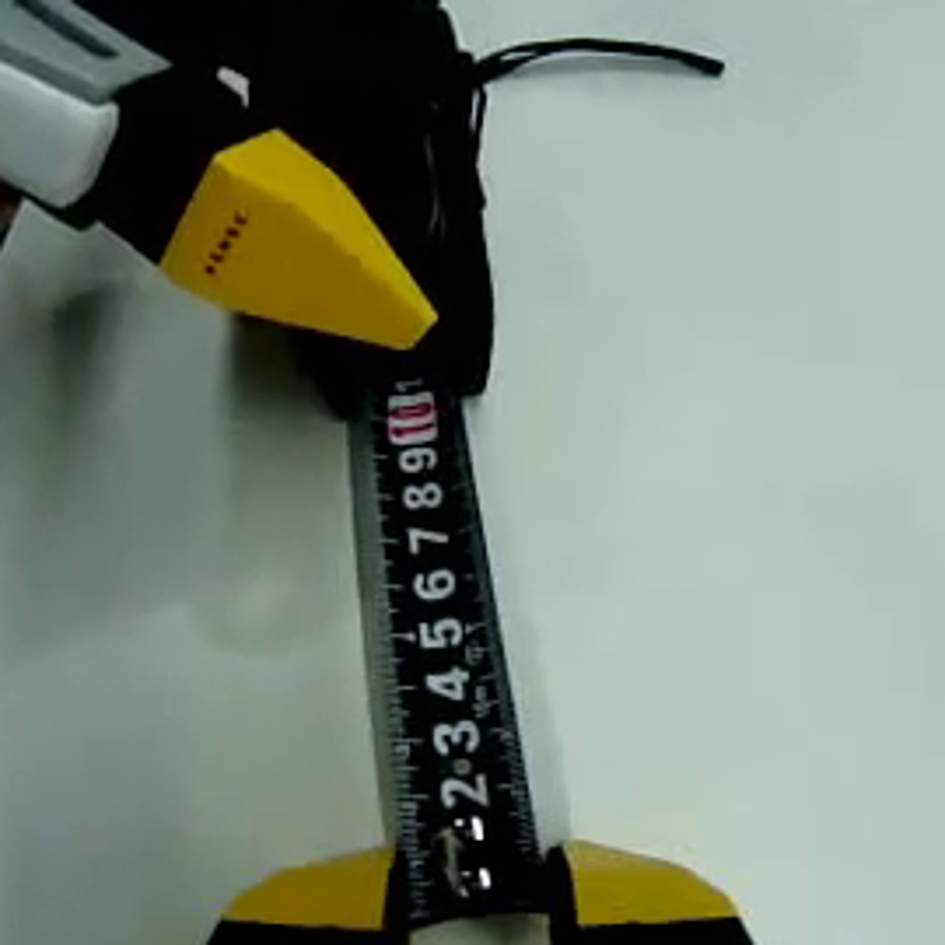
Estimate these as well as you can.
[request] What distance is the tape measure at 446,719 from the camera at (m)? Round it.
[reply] 0.12 m.
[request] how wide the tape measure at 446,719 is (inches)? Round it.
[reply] 1 in.
